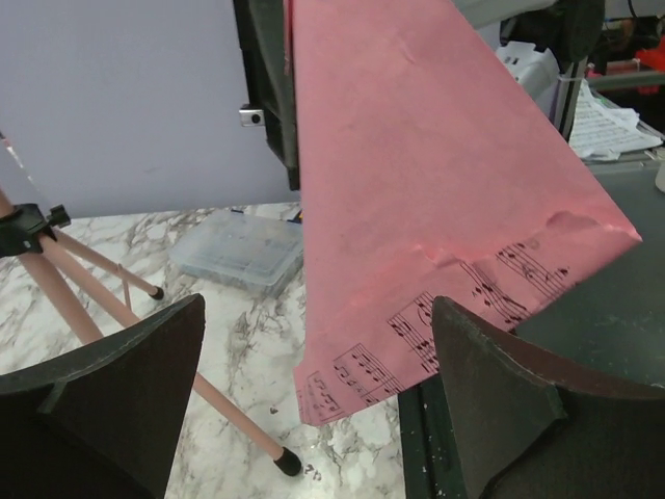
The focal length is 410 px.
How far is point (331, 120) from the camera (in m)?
0.156
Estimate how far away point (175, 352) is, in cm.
11.9
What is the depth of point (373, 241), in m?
0.168
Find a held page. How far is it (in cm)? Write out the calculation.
Position in the image: (416, 187)
Edge pixels: (303, 213), (614, 202)
Size in the image = √((614 − 303)² + (213 − 202)²) = 311 px
Actual size ≈ 11.6 cm
Distance = focal length × actual size / size in the image = 410 × 11.6 / 311 = 15.3 cm
